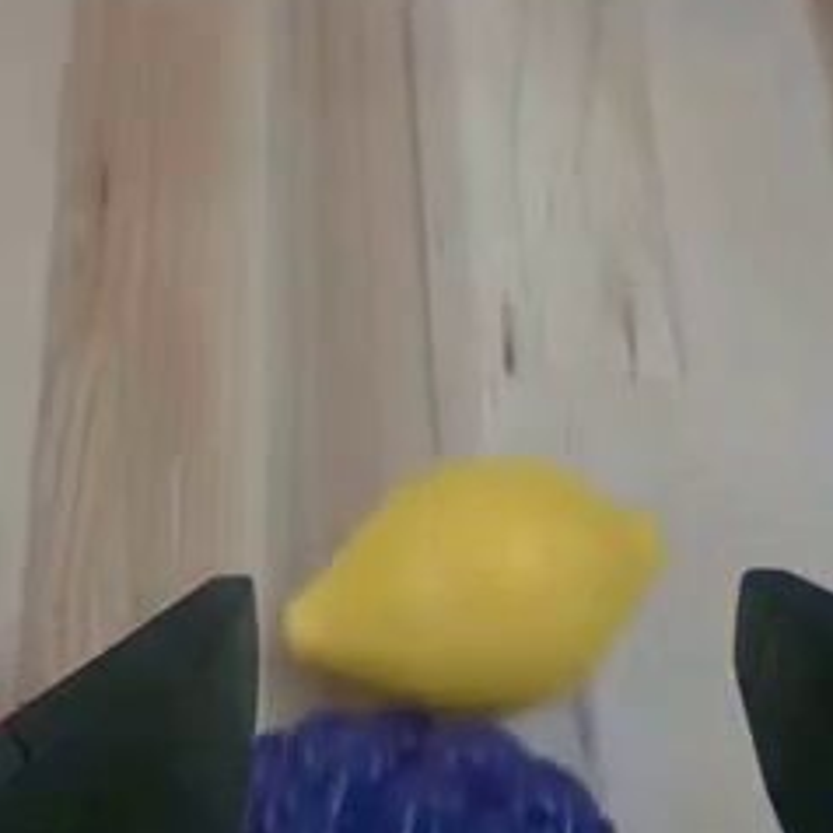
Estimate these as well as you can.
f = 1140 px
Operator: Let's figure out how wide the little round yellow toy lemon at (470, 603) is. (in meters) No need to be exact. Just the number.
Robot: 0.04
